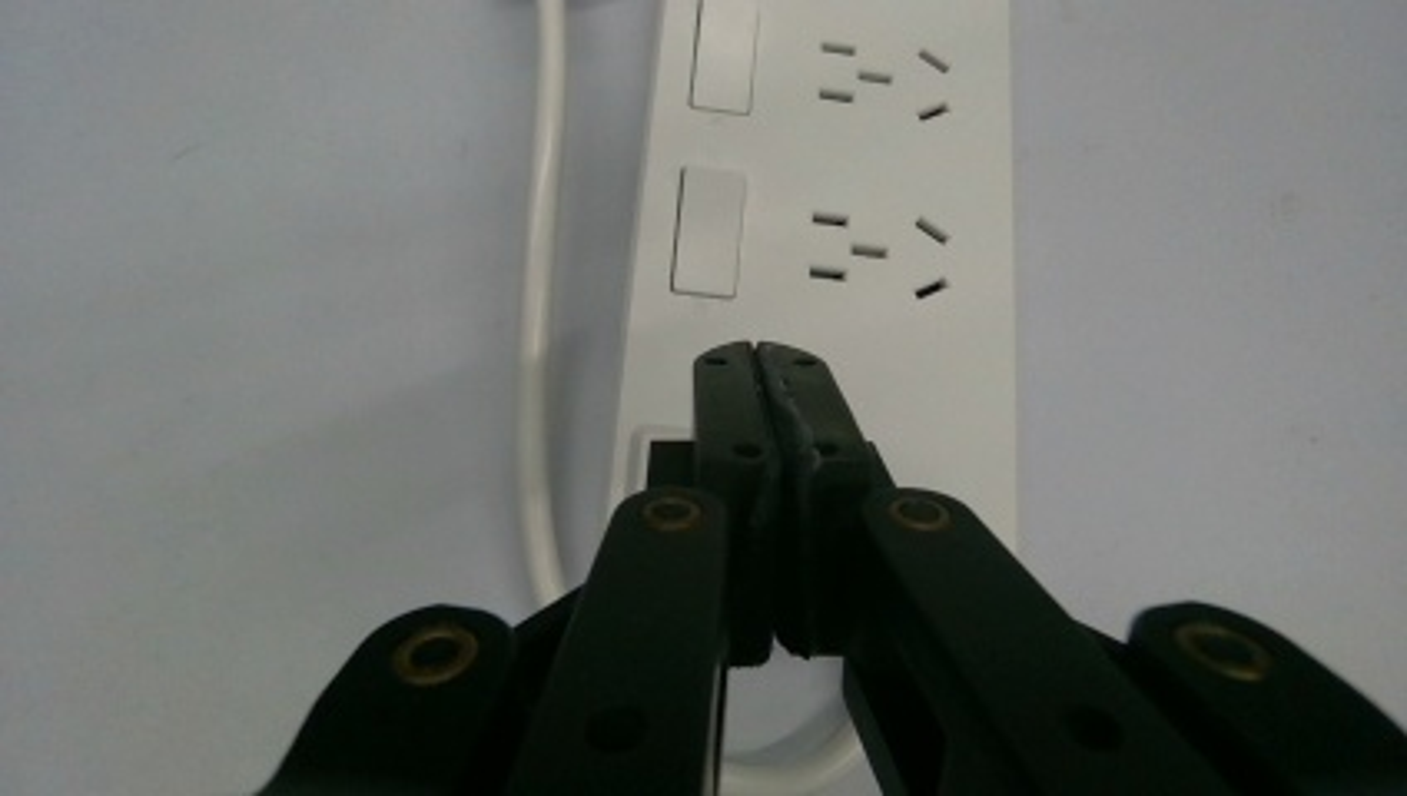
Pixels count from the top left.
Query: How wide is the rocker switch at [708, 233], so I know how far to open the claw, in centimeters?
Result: 1.4
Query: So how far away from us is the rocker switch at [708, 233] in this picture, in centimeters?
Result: 15.4
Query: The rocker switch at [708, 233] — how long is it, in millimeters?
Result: 28
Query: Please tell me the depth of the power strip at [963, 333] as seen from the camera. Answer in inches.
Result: 6.1
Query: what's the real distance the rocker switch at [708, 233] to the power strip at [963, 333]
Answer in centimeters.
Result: 5.9
